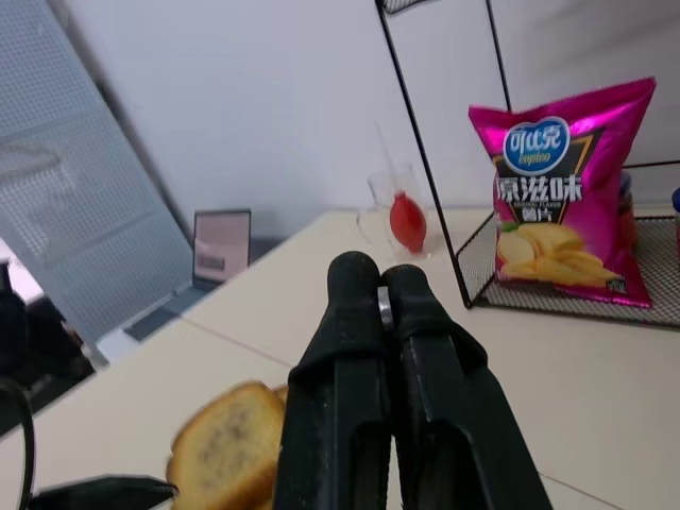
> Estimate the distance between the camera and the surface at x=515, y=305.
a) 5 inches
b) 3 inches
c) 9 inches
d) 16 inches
d
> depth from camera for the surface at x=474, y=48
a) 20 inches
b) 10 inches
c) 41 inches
a
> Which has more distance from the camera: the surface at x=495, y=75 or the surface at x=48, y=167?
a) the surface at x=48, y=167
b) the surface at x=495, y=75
a
